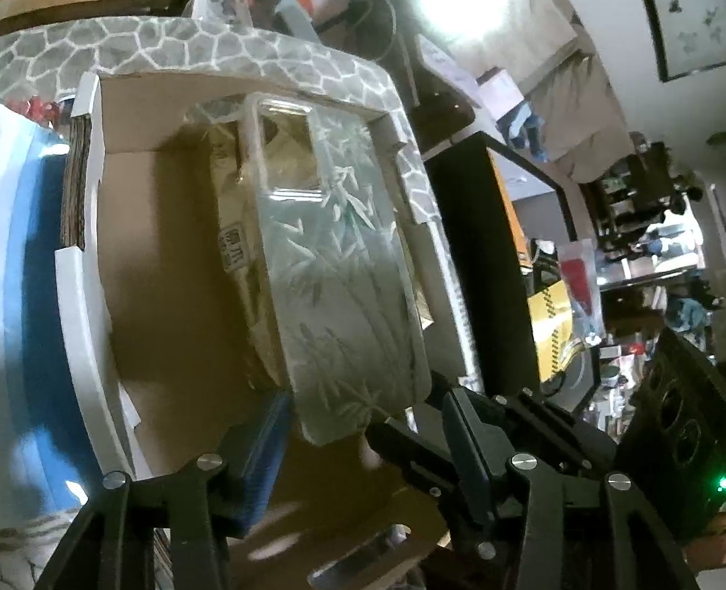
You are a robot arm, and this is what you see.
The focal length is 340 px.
Operator: Compute the depth of the surface at (229,207) in camera coordinates. I need it in cm. Tell me briefly.
Robot: About 13.8 cm.
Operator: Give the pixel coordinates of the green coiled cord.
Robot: There isn't a green coiled cord in this view.
Operator: closest to cam between the surface at (635,175) and the surface at (199,230)? Tell me briefly.
Robot: I'd say the surface at (199,230).
